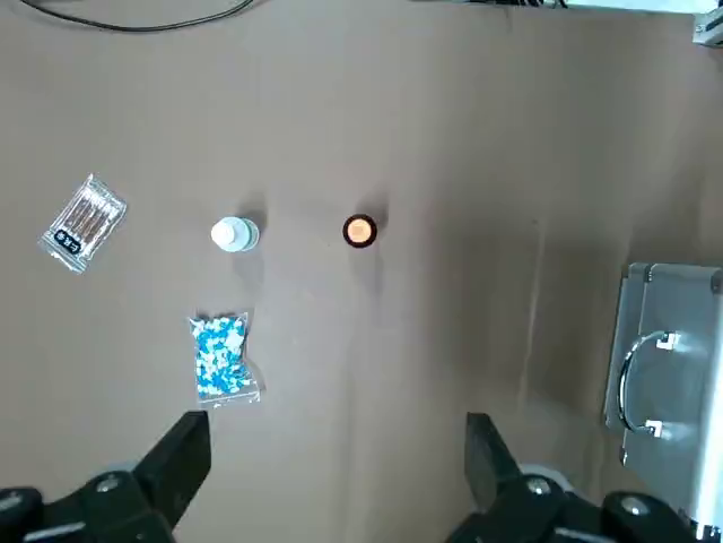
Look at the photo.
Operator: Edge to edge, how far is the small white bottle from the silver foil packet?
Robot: 17.9 centimetres
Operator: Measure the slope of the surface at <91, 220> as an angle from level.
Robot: 0 degrees
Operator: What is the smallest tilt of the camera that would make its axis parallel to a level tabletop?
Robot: 86 degrees
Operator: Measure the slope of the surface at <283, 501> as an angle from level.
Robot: 0 degrees
